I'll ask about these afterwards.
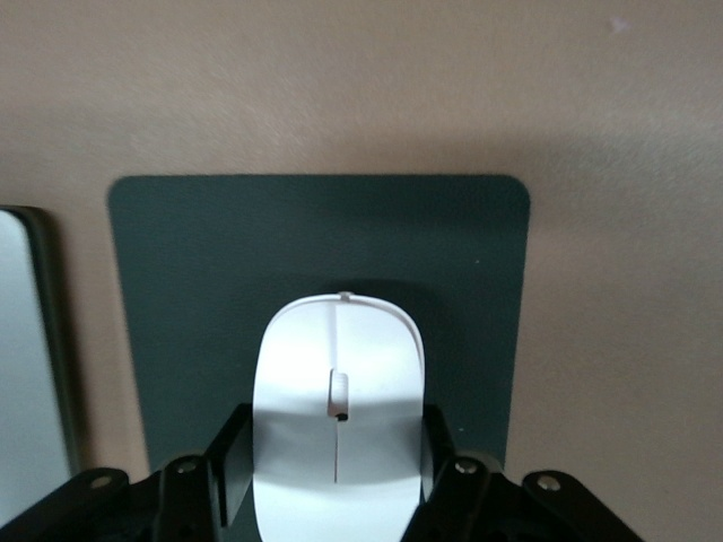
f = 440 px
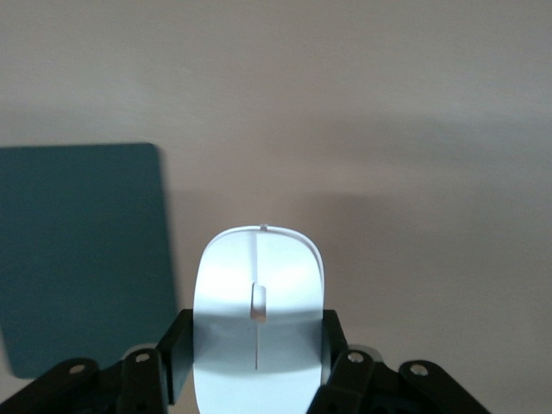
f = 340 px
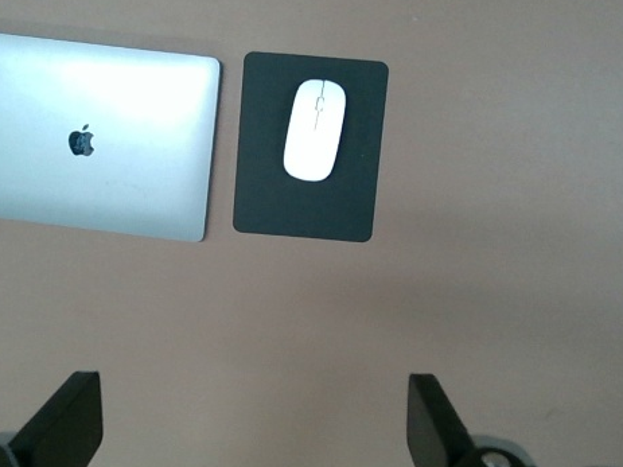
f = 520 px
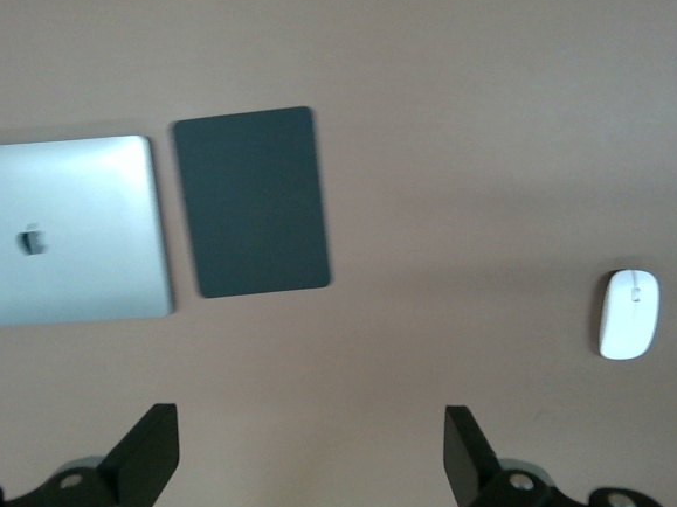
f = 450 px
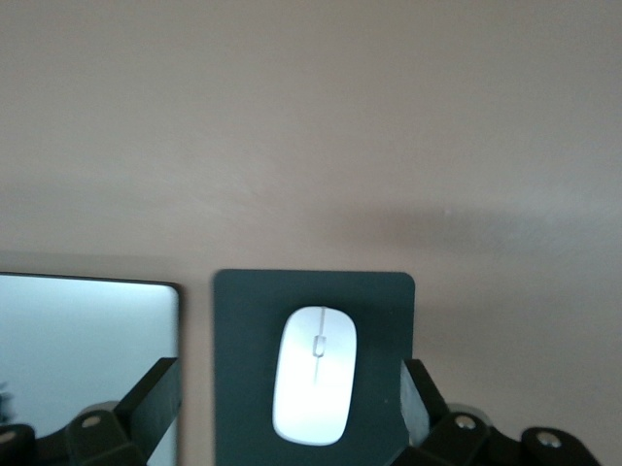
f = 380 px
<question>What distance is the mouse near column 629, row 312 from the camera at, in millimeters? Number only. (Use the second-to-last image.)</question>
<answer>525</answer>
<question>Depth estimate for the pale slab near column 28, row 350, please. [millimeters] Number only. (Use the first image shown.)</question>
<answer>178</answer>
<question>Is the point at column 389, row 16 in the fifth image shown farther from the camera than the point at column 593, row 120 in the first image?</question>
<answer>yep</answer>
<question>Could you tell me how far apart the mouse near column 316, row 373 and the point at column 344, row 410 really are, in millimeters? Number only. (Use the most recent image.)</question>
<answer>38</answer>
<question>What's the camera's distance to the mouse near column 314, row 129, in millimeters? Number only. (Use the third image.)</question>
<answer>573</answer>
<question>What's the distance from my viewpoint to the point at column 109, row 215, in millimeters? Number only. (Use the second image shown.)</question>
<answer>261</answer>
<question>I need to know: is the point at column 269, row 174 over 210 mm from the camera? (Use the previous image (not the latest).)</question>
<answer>yep</answer>
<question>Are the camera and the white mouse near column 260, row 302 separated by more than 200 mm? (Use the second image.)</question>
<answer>nope</answer>
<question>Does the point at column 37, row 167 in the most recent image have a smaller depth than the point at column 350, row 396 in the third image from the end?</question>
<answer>yep</answer>
